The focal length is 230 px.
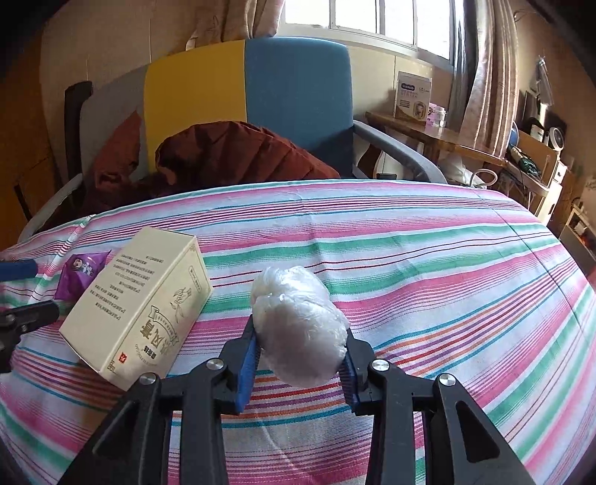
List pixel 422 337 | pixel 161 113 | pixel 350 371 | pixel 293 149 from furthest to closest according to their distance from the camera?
1. pixel 161 113
2. pixel 293 149
3. pixel 422 337
4. pixel 350 371

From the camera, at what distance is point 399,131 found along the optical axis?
69.6cm

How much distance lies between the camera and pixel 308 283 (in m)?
0.12

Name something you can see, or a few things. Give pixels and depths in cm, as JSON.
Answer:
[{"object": "cream box", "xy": [138, 302], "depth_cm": 8.9}]

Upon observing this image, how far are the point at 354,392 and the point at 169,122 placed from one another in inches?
34.09

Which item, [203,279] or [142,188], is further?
[142,188]

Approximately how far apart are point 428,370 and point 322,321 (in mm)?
85

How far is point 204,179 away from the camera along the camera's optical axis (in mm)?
403

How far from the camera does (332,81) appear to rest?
608mm

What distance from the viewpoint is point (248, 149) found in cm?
38.0

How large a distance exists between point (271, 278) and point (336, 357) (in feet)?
0.17

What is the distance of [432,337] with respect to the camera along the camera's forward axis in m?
0.13

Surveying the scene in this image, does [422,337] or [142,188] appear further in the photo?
[142,188]

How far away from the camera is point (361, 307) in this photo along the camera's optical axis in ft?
0.50

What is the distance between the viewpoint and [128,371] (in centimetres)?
7.9

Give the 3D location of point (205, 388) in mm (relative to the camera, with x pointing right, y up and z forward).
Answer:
(-30, -42, 63)

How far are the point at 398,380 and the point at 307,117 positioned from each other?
79.6cm

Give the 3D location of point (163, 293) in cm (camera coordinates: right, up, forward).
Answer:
(-7.0, -1.7, 10.4)
